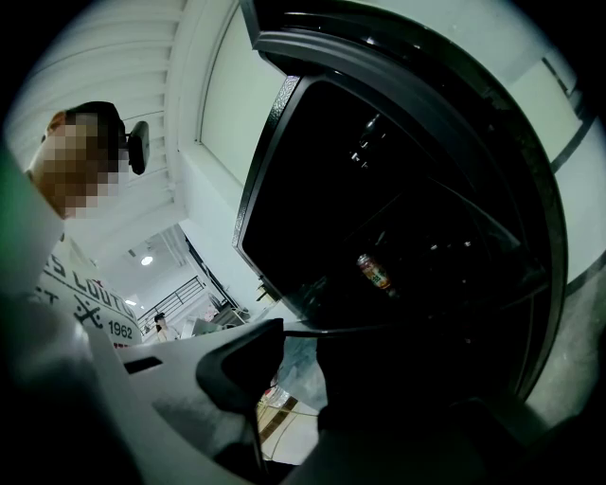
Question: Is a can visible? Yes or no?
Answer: Yes.

